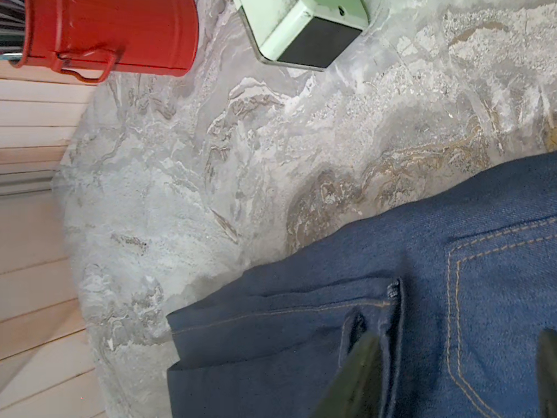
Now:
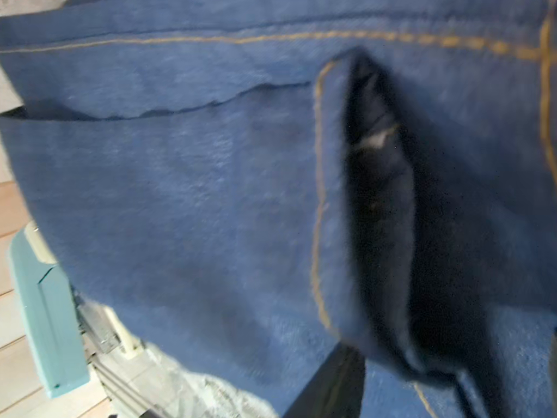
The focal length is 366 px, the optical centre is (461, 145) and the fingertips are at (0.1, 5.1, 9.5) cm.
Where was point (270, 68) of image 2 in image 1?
[327, 320]
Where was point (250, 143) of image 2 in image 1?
[312, 356]
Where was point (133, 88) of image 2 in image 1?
[256, 338]
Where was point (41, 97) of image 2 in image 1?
[195, 354]
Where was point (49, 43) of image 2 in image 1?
[211, 322]
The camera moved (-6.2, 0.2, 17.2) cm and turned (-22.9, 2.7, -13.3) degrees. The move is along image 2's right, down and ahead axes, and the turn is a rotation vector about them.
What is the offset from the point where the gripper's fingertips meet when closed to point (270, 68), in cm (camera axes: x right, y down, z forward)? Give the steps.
Same point in image 1: (327, 320)
Lens distortion: small, but non-square pixels can throw off triangulation
Estimated depth ≈ 9.8 cm
Right of the camera ≈ -5.1 cm
Down from the camera ≈ -1.9 cm
Offset = (right, down, depth) - fingertips = (-5.1, -1.9, 9.8) - (0.1, 5.1, 9.5) = (-5.2, -7.0, 0.3) cm
Would closing now pinch that exact spot? no
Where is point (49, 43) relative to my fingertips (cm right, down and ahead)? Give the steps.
Same point in image 1: (211, 322)
Lens distortion: small
With the camera's turn undone = (211, 322) rotated by (22.9, -2.7, 13.3) degrees = (188, 108)
Disparity in x = 188 - 49 = 139 px
Pixels from centre = 188 - 461 = -273 px
Depth = (focal length * move right - pixels from centre * move ahead) / disparity = (366 * (-6.2) - (-273) * 17.2) / 139 = (-2269.2 - (-4695.6)) / 139 = 2426.4 / 139 = 17.5 cm
Right of the camera ≈ -19.8 cm
Down from the camera ≈ -4.5 cm
Offset = (right, down, depth) - fingertips = (-19.8, -4.5, 17.5) - (0.1, 5.1, 9.5) = (-19.9, -9.6, 8.0) cm
Would closing now pinch that exact spot? no
